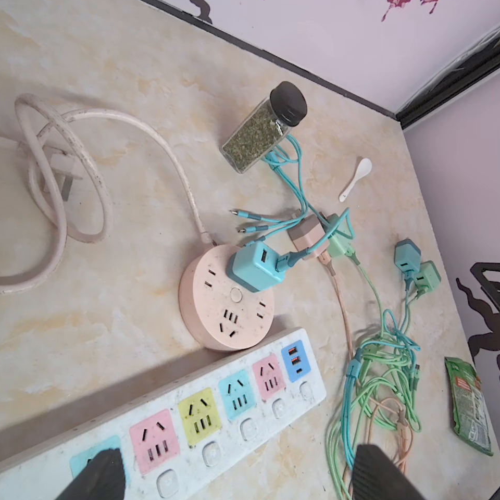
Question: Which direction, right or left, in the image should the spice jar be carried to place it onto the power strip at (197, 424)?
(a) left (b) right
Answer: (a)

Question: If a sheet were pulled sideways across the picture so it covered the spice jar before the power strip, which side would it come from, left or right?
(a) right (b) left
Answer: (a)

